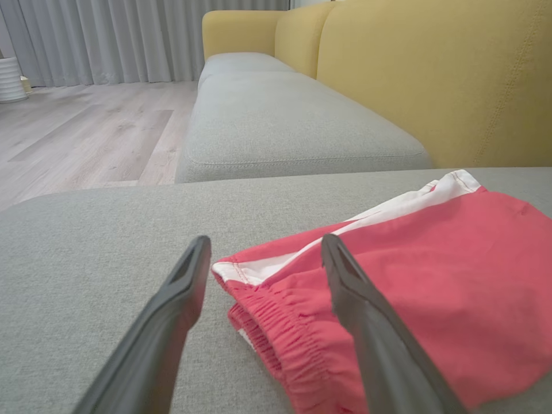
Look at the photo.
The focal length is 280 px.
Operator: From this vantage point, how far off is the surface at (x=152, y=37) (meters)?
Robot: Maybe 3.08 metres.
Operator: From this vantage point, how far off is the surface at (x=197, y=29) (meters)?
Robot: Maybe 3.15 metres.
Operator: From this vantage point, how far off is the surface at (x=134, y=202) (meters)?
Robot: Maybe 0.34 metres.
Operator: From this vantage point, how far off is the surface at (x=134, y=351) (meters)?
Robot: Maybe 0.06 metres.
